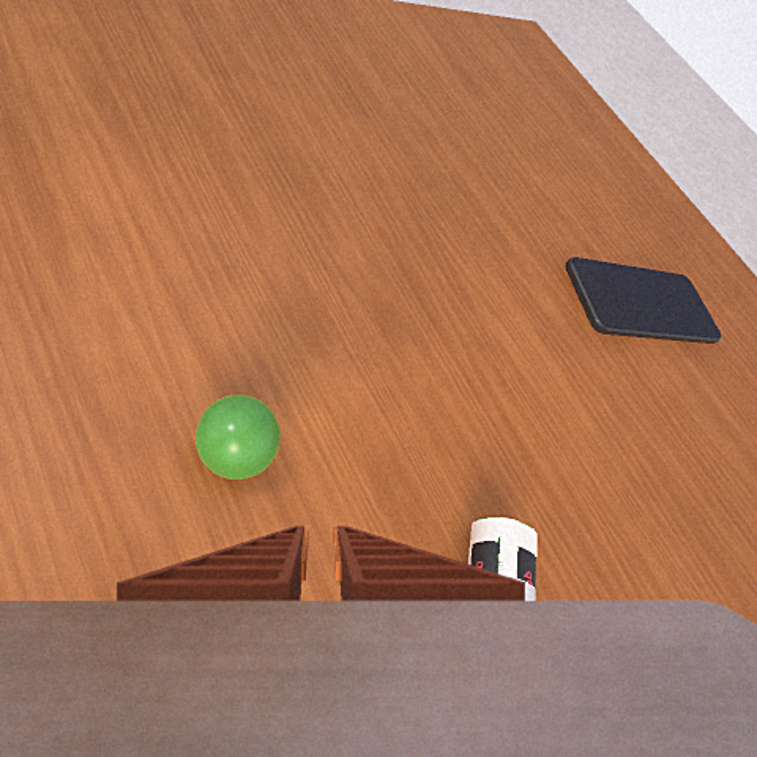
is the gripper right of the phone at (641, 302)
Nope
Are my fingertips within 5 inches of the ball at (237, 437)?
Yep
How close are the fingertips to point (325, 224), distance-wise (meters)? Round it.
0.26 meters in a straight line.
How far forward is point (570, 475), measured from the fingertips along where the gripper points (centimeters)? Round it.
Point (570, 475): 17 centimeters.
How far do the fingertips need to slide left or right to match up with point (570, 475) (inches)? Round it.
Close to 6 inches to the right.
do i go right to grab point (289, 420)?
Nope
